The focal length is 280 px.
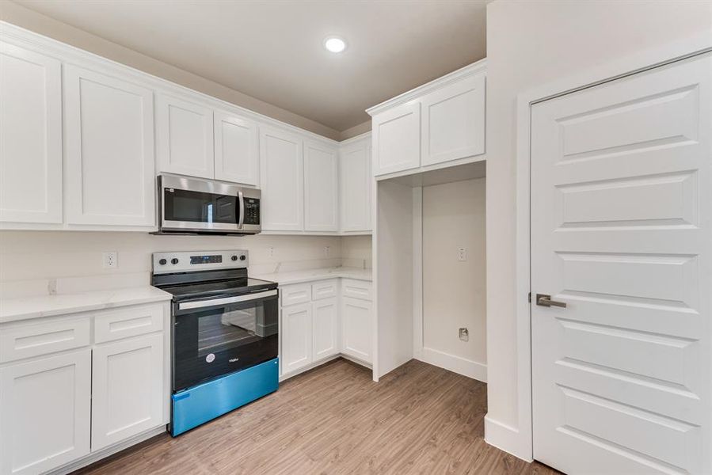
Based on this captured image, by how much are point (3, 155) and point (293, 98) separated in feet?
7.52

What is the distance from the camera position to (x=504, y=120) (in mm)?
1820

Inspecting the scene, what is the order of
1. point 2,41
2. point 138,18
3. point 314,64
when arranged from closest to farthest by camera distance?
point 2,41
point 138,18
point 314,64

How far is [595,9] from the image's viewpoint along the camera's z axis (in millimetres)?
1475

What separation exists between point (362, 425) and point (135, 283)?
2.11 metres

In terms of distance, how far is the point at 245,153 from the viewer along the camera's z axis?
104 inches

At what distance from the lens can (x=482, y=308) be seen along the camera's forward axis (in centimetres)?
271

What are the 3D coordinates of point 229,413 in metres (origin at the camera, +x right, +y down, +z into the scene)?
(-1.00, 1.39, 2.21)

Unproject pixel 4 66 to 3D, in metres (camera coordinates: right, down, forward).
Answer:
(-2.01, -0.98, 1.60)

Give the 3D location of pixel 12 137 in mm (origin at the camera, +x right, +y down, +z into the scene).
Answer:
(-1991, -580, 1621)

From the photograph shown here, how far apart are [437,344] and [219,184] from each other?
2.71 meters

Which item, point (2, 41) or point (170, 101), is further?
point (170, 101)

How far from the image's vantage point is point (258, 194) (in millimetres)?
2680

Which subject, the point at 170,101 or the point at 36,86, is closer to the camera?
the point at 36,86

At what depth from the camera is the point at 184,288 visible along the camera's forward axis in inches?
88.9

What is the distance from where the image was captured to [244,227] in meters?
2.55

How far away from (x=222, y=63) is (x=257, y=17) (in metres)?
0.72

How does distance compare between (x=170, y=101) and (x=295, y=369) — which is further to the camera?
(x=295, y=369)

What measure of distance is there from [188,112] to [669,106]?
9.97 ft

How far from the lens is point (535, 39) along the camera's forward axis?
66.0 inches

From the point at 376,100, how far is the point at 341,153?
2.34 ft

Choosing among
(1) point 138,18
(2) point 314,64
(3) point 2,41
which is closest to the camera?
(3) point 2,41

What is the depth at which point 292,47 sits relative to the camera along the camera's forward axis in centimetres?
229
